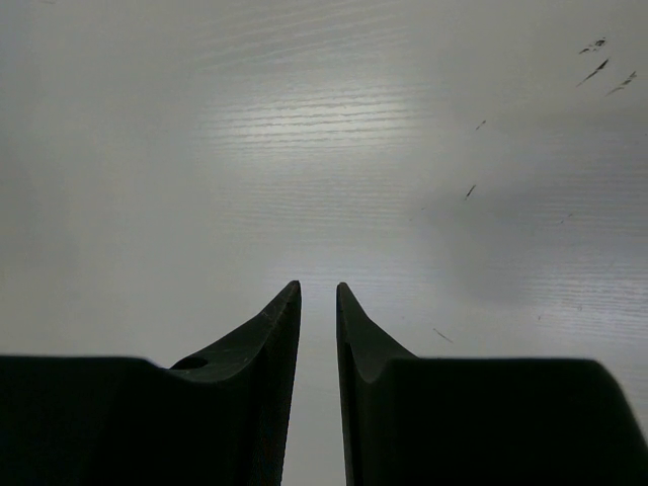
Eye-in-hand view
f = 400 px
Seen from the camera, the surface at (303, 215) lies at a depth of 26.3 centimeters.
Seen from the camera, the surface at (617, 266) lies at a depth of 21.3 centimeters.
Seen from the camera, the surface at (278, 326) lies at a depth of 10.0 centimeters.
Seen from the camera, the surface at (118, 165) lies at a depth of 29.9 centimeters.
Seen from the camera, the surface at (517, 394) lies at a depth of 3.2 centimeters.
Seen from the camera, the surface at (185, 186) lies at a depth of 28.6 centimeters.
